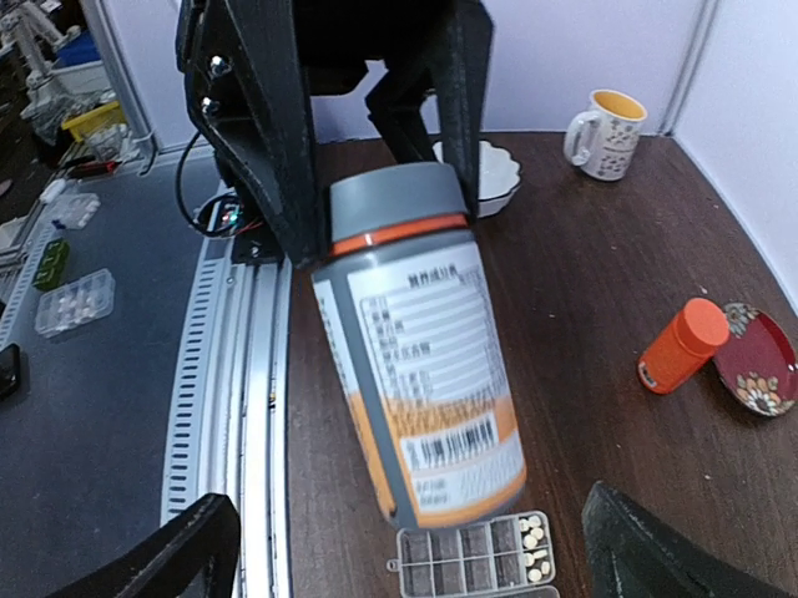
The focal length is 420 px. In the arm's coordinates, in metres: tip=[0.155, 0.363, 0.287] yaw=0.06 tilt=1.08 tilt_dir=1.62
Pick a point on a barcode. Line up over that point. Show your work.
Barcode: at (444, 449)
Going straight down, the gripper lands at: (411, 532)
Offset right in the image: about 0.009 m
Offset up in the image: about 0.019 m
Image right, in the arm's axes = (cos(yaw), sin(yaw)) = (cos(0.06), sin(0.06)) = (0.998, 0.060)
Image up, in the arm's axes = (-sin(yaw), cos(yaw)) = (-0.060, 0.998)
Move = offset right * image right + offset up * image up = 0.009 * (0.998, 0.060) + 0.019 * (-0.060, 0.998) = (0.008, 0.020) m
Target = tip + move = (0.155, 0.363) + (0.008, 0.020) = (0.163, 0.383) m
Distance to move = sqrt(0.008^2 + 0.020^2) = 0.022 m
Lined up already (within 0.02 m)? 0.022 >= 0.02, so no
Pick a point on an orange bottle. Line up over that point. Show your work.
Orange bottle: at (696, 333)
Going straight down, the gripper lands at: (411, 532)
Offset right in the image: about 0.255 m
Offset up in the image: about 0.148 m
Image right, in the arm's axes = (cos(yaw), sin(yaw)) = (cos(0.06), sin(0.06)) = (0.998, 0.060)
Image up, in the arm's axes = (-sin(yaw), cos(yaw)) = (-0.060, 0.998)
Move = offset right * image right + offset up * image up = 0.255 * (0.998, 0.060) + 0.148 * (-0.060, 0.998) = (0.246, 0.163) m
Target = tip + move = (0.155, 0.363) + (0.246, 0.163) = (0.401, 0.526) m
Distance to move = sqrt(0.246^2 + 0.163^2) = 0.295 m
Lined up already (within 0.02 m)? 0.295 >= 0.02, so no
